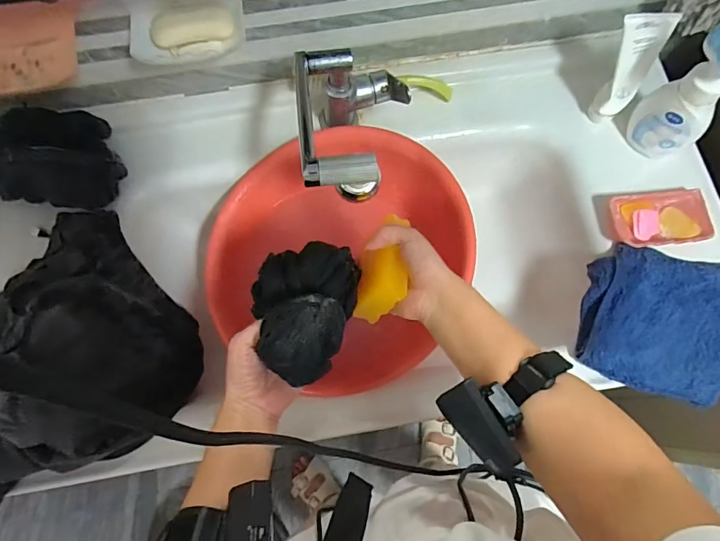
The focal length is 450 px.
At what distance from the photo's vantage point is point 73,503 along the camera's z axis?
959 millimetres

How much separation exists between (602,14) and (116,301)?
78.2 centimetres

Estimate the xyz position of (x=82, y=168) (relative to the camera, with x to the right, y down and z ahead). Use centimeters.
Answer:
(-37.2, -13.6, 59.9)

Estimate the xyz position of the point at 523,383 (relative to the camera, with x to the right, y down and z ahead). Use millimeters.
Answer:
(128, 89, 352)

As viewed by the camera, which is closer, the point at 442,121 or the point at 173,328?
the point at 173,328

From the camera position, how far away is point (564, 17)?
0.635 m

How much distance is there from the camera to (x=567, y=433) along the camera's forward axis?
12.85 inches

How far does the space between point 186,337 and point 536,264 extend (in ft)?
1.745

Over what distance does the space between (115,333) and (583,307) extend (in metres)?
0.611

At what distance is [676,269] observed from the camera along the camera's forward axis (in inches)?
22.48

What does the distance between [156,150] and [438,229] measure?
43.6 cm

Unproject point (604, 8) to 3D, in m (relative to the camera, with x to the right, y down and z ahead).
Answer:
(0.346, -0.370, 0.632)

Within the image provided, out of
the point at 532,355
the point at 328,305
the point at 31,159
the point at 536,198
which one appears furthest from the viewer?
the point at 536,198

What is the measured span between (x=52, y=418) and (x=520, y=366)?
485 mm

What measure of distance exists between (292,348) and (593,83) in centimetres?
61.7

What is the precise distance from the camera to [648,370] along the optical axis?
0.543 meters

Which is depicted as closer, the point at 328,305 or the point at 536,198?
the point at 328,305

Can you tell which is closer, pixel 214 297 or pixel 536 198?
pixel 214 297

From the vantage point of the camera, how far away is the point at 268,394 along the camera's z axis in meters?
0.430

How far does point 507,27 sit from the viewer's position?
2.083 ft

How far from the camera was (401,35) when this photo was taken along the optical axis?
62.1 centimetres

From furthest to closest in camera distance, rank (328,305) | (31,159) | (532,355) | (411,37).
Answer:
(411,37) > (31,159) > (328,305) > (532,355)

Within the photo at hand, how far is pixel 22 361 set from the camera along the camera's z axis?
0.520 m
